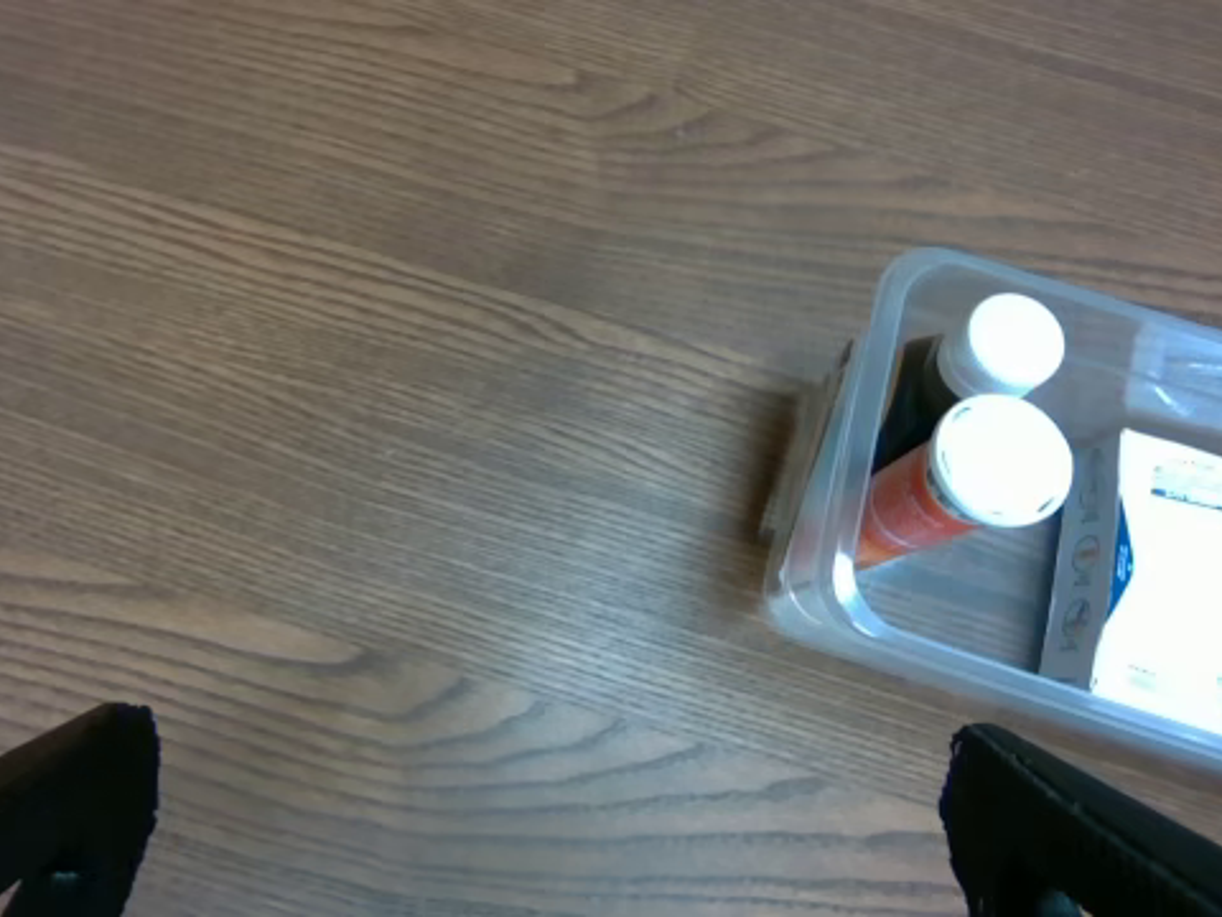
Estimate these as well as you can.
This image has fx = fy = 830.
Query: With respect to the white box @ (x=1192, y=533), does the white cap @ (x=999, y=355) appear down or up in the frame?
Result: Up
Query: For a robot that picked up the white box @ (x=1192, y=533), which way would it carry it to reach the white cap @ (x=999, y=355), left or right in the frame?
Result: Left
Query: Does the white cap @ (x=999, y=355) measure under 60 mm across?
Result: Yes
